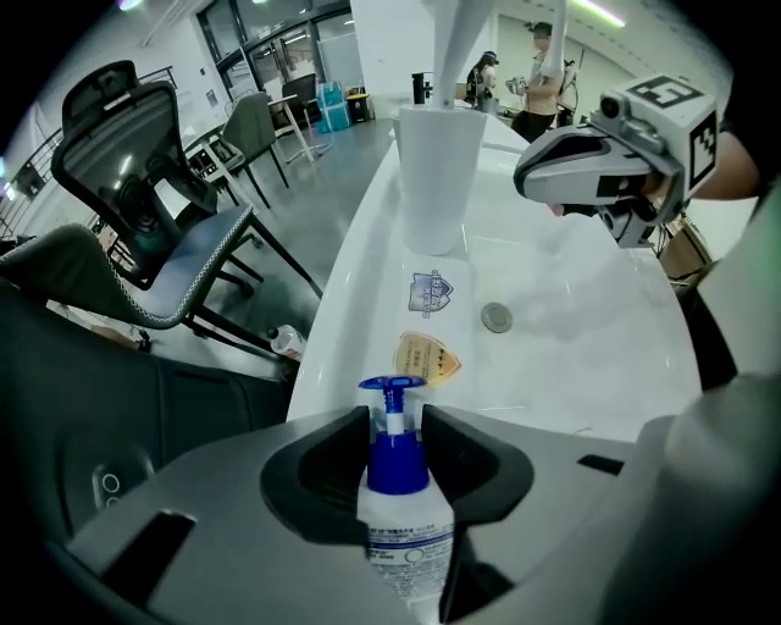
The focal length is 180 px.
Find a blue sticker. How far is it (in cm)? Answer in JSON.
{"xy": [430, 294], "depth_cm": 14.6}
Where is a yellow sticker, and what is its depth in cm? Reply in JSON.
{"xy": [427, 358], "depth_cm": 12.8}
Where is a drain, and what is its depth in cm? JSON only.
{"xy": [497, 319], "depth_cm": 28.4}
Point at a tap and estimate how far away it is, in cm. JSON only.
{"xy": [433, 177], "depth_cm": 10.1}
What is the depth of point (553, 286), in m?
0.28
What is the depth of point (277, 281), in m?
0.84
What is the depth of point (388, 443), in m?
0.09
